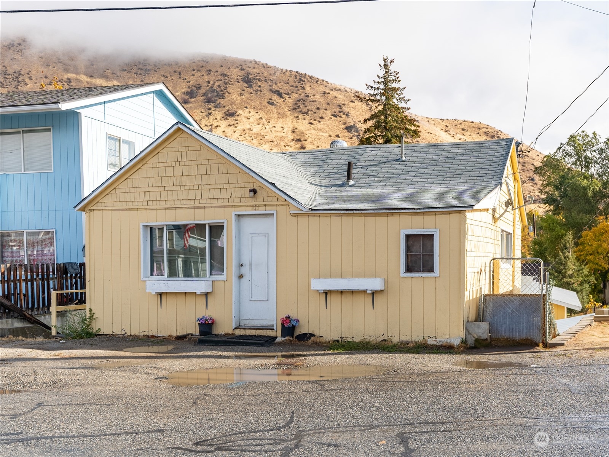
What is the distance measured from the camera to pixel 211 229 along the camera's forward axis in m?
13.0

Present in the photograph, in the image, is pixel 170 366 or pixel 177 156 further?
pixel 177 156

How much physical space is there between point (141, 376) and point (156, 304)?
420 cm

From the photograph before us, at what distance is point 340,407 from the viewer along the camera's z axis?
6.96m

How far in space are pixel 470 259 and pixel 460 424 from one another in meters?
5.86

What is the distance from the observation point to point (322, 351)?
11117mm

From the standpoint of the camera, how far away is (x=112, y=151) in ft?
62.5

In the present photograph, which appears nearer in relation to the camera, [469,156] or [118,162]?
[469,156]

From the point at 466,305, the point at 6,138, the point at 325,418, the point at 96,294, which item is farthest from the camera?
the point at 6,138

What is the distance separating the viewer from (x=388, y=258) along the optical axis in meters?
11.7

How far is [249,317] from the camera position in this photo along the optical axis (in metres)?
12.7

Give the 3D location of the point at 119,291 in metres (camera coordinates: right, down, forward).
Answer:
(-3.93, 1.34, 13.46)

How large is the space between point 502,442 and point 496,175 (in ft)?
29.0

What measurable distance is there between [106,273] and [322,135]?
202ft

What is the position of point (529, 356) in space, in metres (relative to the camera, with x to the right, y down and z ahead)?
(3.66, 2.08, 10.27)

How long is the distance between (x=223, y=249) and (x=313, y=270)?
1.96 meters

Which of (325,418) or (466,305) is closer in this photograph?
(325,418)

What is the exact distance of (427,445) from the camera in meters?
5.54

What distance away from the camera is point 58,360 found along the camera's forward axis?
412 inches

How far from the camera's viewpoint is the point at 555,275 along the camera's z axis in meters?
23.1

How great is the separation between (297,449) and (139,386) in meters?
3.56

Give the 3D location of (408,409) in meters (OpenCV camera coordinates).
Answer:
(1.12, 1.95, 6.81)

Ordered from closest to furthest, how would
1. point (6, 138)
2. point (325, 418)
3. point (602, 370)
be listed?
1. point (325, 418)
2. point (602, 370)
3. point (6, 138)
